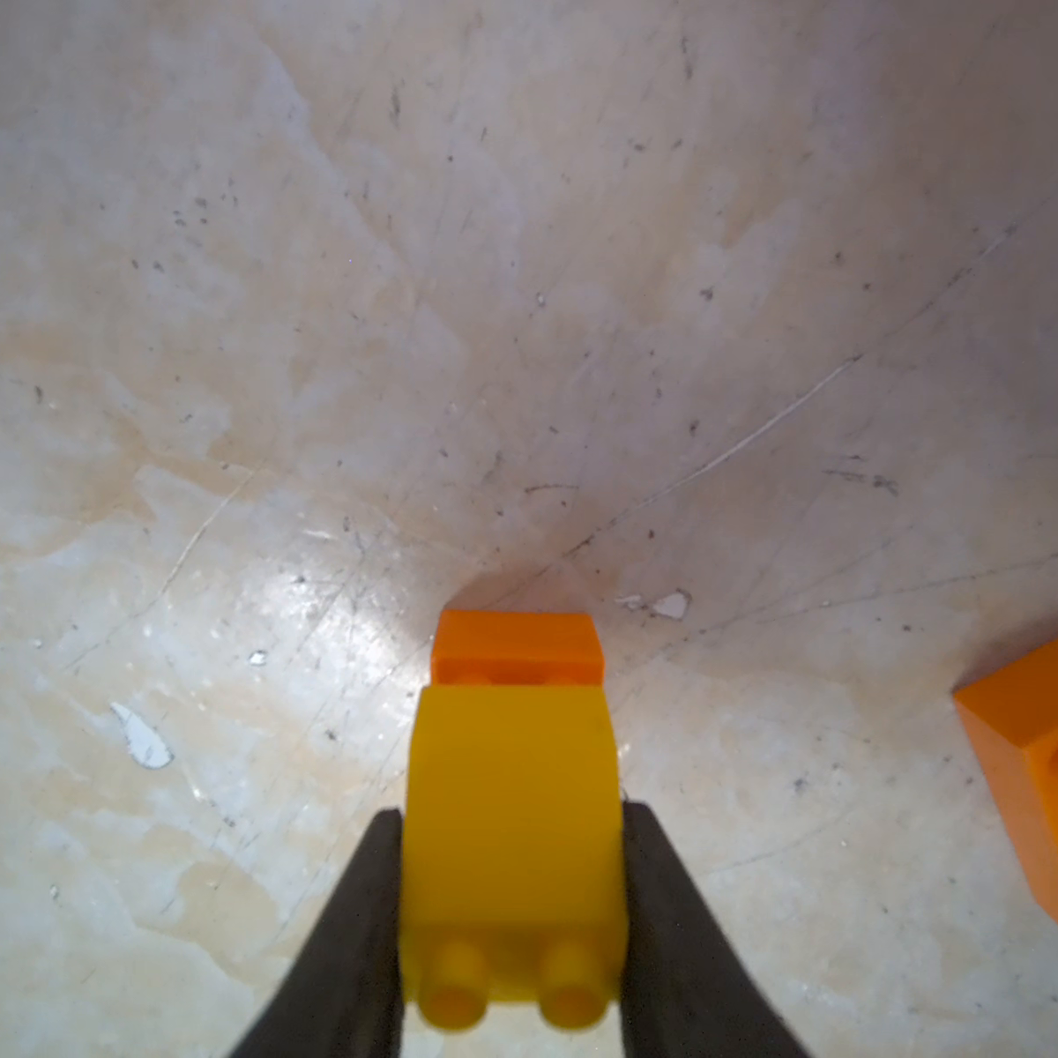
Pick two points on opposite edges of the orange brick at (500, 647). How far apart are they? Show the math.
Real size ~ 3.2 cm
Edge pixels: (434, 647), (601, 649)
Apparent size = sqrt((601 - 434)**2 + (649 - 647)**2) = 167 px
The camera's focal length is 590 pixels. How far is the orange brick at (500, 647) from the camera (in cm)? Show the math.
Depth = focal length * real size / apparent size = 590 * 3.2 / 167 = 11.3 cm
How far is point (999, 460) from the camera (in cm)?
12.0
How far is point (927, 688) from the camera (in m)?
0.132
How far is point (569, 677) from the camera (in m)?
0.108
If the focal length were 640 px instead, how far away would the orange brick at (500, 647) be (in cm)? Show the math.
Depth = focal length * real size / apparent size = 640 * 3.2 / 167 = 12.3 cm
